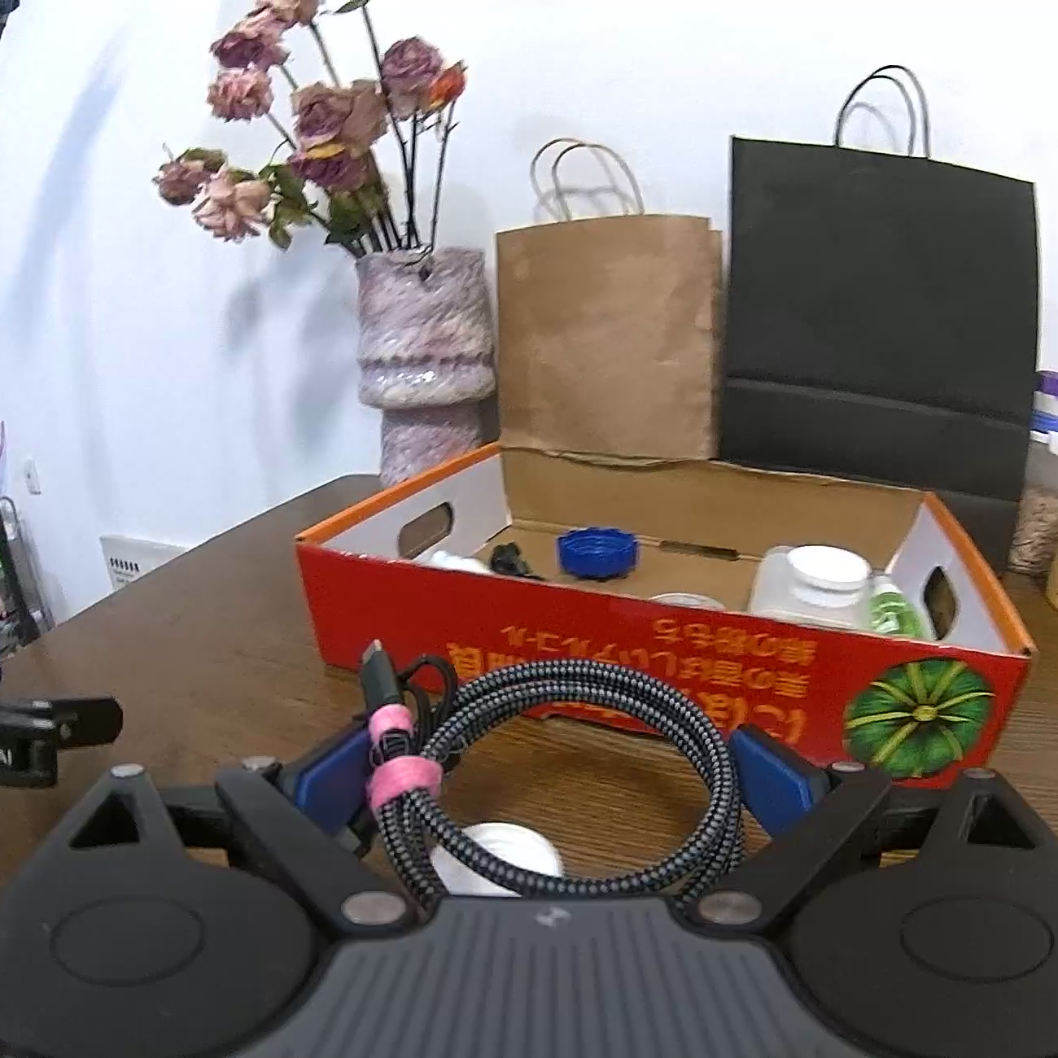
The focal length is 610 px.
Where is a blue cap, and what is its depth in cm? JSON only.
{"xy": [596, 554], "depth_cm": 39.0}
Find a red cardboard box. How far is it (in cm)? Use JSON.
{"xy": [636, 644], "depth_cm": 22.9}
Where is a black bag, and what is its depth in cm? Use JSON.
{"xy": [880, 326], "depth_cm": 37.3}
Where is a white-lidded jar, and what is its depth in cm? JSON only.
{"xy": [815, 583], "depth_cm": 26.8}
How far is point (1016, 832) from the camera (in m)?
0.064
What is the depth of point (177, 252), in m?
0.685
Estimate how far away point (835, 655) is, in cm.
19.9
